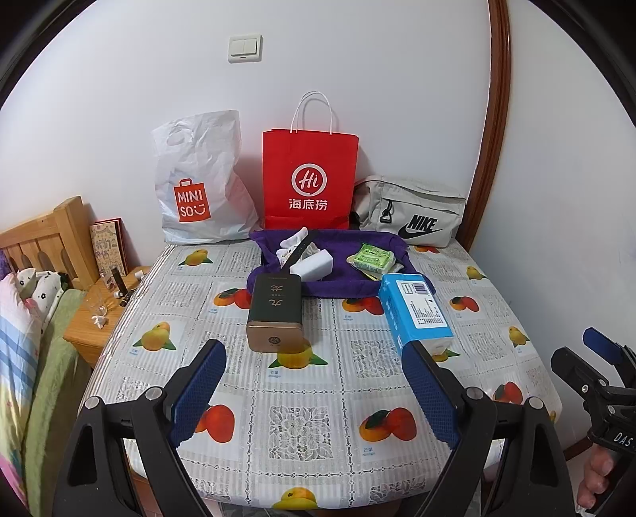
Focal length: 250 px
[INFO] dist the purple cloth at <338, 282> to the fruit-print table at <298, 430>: 271mm.
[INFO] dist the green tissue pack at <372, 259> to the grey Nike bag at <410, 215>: 231mm.
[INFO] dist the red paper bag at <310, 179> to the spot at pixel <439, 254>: 427mm.
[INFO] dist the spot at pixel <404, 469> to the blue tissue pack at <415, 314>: 242mm.
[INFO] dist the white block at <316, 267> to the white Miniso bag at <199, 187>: 311mm.
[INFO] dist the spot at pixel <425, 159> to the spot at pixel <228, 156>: 594mm.
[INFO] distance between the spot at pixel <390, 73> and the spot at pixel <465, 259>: 607mm.
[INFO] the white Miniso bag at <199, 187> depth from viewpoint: 468mm.
